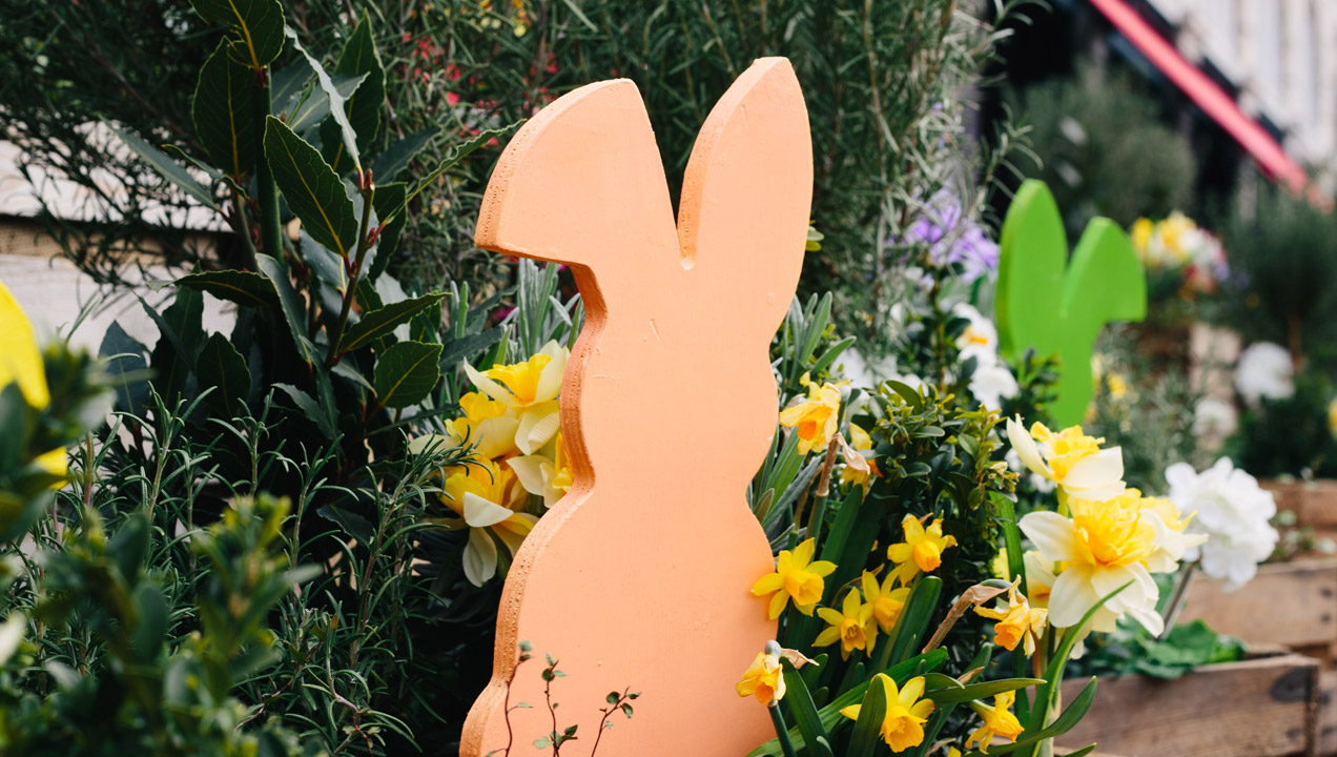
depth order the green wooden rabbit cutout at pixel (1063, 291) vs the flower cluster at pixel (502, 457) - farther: The green wooden rabbit cutout.
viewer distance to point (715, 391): 646 mm.
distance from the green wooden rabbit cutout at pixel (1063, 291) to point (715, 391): 634 mm.
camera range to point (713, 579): 648 mm.
